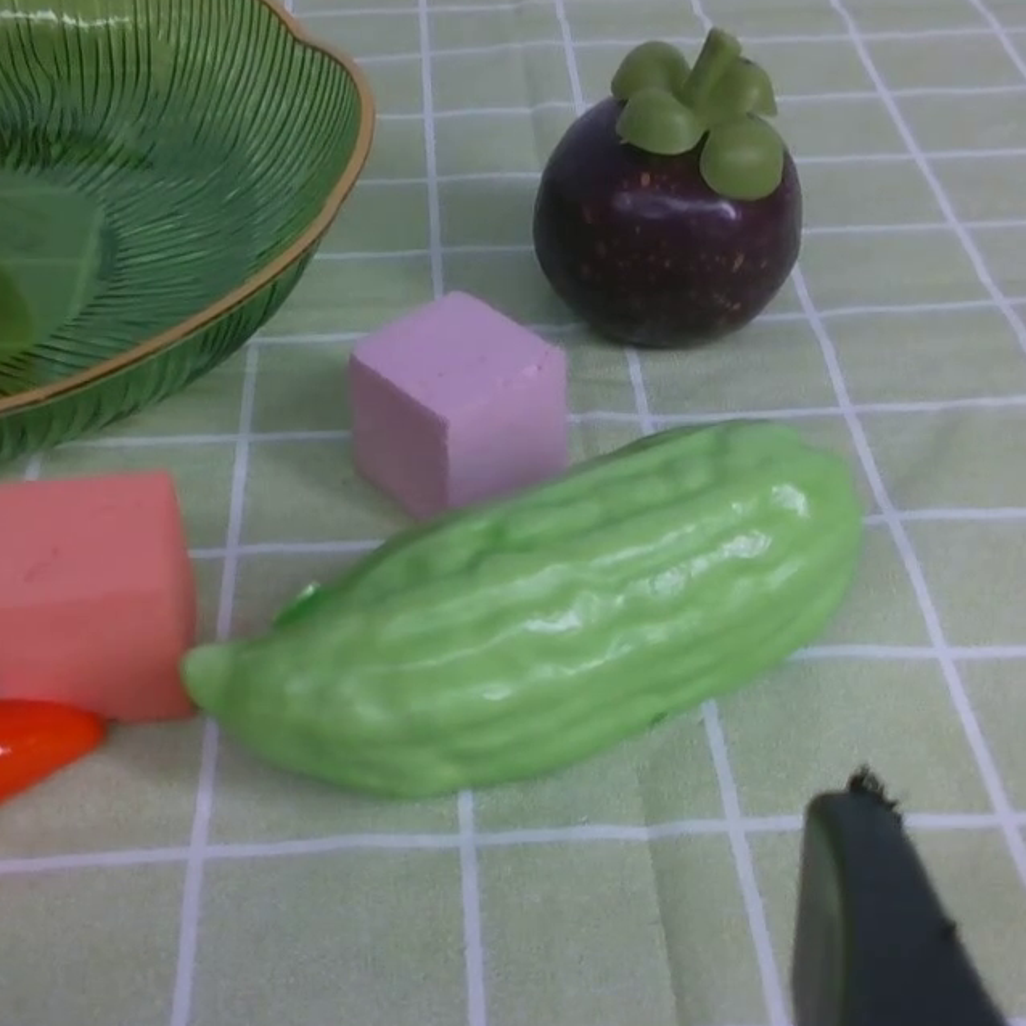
1. How wide must the gripper open to fit around the gourd at (579, 605)? In cm, please. Digits only.
4.9
2. The length of the gourd at (579, 605) is what? In cm, please. Digits only.
12.2
3. Give me the depth of the gourd at (579, 605). In cm, please. Digits only.
24.8
